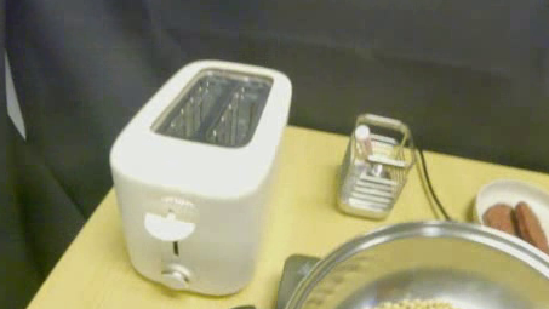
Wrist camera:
- Is a finger opening of 3.6 inches wide enough for the white toaster?
= No
- Which 3D move takes the white toaster at (199, 186) to the steel pot at (452, 274), stated as camera left/right, up/down and forward/back distances? (in inches) A rough figure will do. Count right and up and forward as positive.
= (+9, -4, +1)
